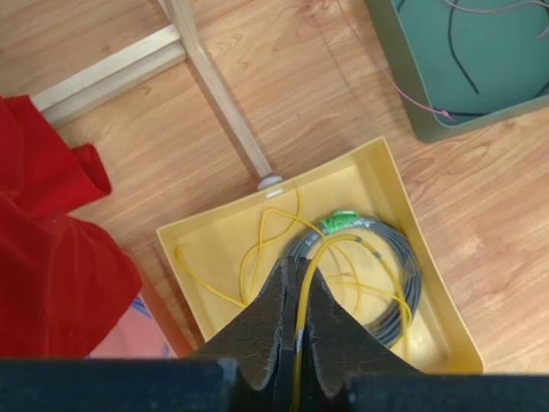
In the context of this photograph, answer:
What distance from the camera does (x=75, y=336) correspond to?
0.210 m

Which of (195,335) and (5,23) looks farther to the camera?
(5,23)

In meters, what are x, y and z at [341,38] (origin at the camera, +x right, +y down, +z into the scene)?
(0.061, -0.153, 0.446)

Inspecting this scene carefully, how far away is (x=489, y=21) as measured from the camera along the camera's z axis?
449 millimetres

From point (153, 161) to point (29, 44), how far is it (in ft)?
0.501

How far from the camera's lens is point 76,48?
0.442 m

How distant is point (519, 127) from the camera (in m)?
0.437

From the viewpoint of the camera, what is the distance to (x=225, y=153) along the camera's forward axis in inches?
16.96

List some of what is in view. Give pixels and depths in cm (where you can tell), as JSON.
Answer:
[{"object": "black coil", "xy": [413, 281], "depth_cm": 40.0}, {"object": "yellow tray", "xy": [206, 241], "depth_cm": 41.9}, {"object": "green tray", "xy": [390, 41], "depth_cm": 41.9}, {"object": "thin yellow cable", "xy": [304, 307]}]

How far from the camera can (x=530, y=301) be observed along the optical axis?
0.417 meters

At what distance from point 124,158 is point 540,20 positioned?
1.319ft

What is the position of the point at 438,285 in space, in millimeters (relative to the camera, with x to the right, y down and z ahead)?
(127, 62, 373)

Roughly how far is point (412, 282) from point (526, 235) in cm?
11.8

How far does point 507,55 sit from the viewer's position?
44.5 cm

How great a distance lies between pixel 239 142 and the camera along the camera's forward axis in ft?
1.352

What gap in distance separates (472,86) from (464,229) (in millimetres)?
131

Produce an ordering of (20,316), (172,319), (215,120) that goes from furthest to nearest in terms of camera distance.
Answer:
(215,120)
(172,319)
(20,316)
